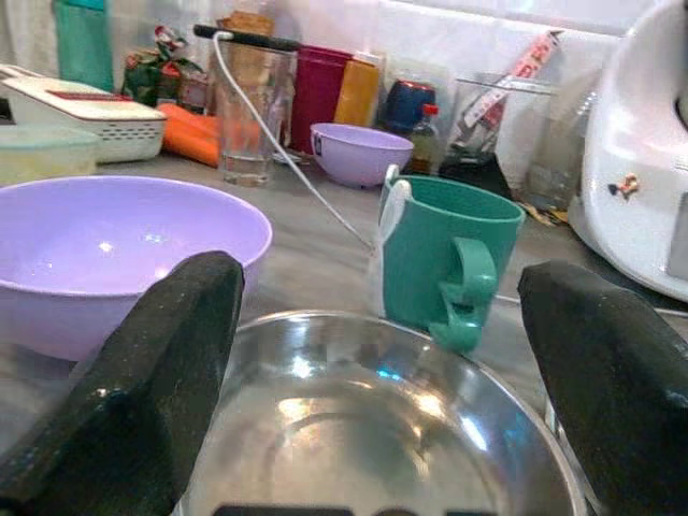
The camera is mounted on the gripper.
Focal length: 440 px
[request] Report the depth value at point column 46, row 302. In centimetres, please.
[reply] 16
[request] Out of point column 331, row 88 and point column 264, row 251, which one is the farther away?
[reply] point column 331, row 88
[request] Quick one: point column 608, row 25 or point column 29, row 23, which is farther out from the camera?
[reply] point column 29, row 23
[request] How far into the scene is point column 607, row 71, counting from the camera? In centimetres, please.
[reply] 46
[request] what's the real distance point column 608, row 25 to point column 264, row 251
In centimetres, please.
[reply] 64
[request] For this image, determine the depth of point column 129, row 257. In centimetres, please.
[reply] 26
